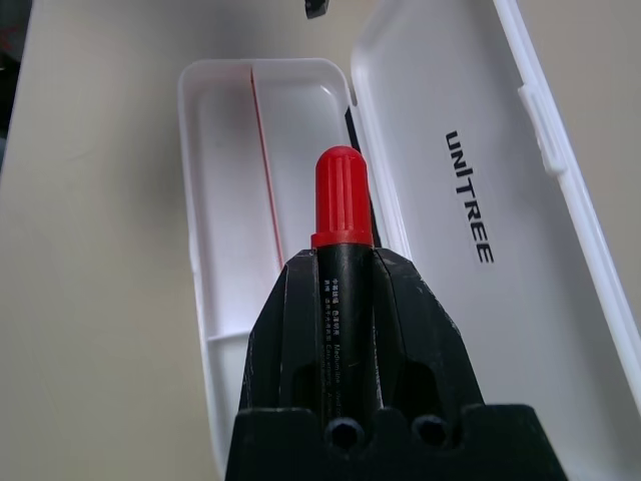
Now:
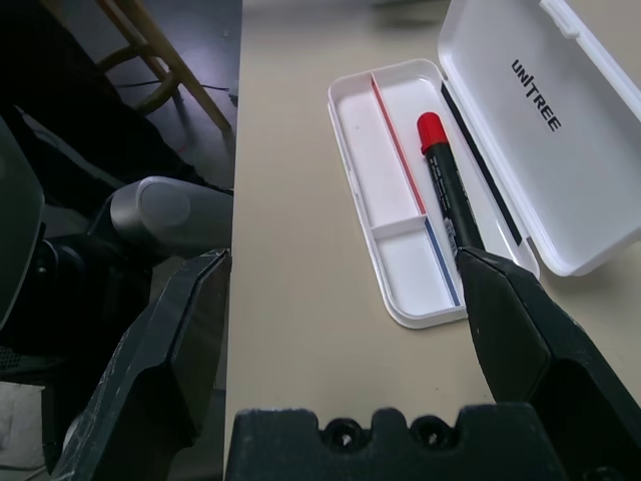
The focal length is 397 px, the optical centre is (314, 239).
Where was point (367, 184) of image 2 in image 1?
[216, 253]
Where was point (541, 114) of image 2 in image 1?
[470, 229]
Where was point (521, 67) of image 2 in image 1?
[458, 146]
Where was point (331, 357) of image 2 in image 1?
out of view
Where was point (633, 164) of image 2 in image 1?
[585, 399]
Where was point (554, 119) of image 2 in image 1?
[486, 247]
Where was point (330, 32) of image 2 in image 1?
out of view
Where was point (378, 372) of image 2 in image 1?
out of view
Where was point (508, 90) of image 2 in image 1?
[435, 170]
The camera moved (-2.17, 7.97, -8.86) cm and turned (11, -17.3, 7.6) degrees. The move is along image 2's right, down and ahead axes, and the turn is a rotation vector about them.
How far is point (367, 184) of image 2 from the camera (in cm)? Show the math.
Match in image 1: (216, 253)
Lens distortion: small
Corrected for the turn = (216, 253) rotated by (-11, 17.3, -7.6) degrees = (345, 335)
Parallax in y = 335 - 184 = 151 px
Pixels from centre = 335 - 239 = 96 px
Depth = (focal length * move down - pixels from centre * move ahead) / parallax = (397 * 7.97 - 96 * (-8.86)) / 151 = (3164.09 - (-850.56)) / 151 = 4014.65 / 151 = 26.6 cm
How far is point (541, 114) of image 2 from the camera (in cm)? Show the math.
Match in image 1: (470, 229)
Lens distortion: small
Corrected for the turn = (470, 229) rotated by (-11, 17.3, -7.6) degrees = (637, 278)
Parallax in y = 278 - 114 = 164 px
Pixels from centre = 278 - 239 = 39 px
Depth = (focal length * move down - pixels from centre * move ahead) / parallax = (397 * 7.97 - 39 * (-8.86)) / 164 = (3164.09 - (-345.54)) / 164 = 3509.63 / 164 = 21.4 cm
